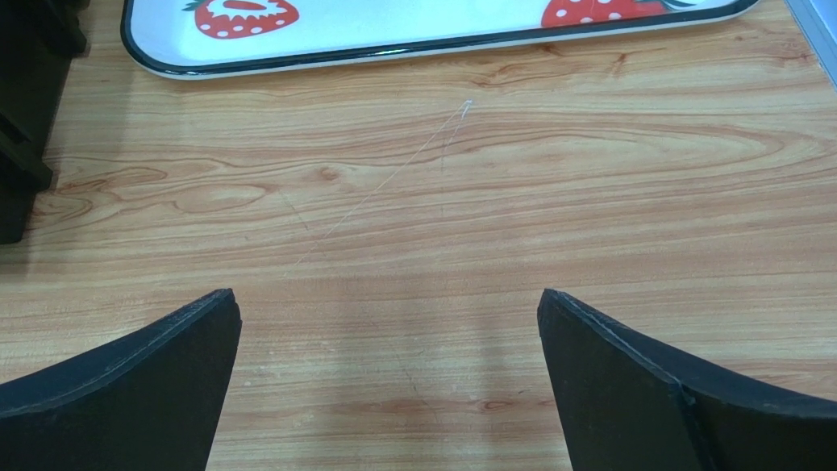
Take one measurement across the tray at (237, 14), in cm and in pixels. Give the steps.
Real size ≈ 32.2 cm
Edge pixels: (122, 18), (726, 18)
Size in pixels = 726 − 122 = 604 px
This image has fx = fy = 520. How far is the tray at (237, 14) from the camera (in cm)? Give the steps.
Distance from the camera = focal length × real size ÷ size in pixels = 520 × 32.2 ÷ 604 = 27.7 cm
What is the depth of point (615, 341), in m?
0.102
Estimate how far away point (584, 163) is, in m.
0.250
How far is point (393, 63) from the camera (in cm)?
28.2
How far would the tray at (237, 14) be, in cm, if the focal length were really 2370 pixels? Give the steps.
Distance from the camera = focal length × real size ÷ size in pixels = 2370 × 32.2 ÷ 604 = 126.3 cm
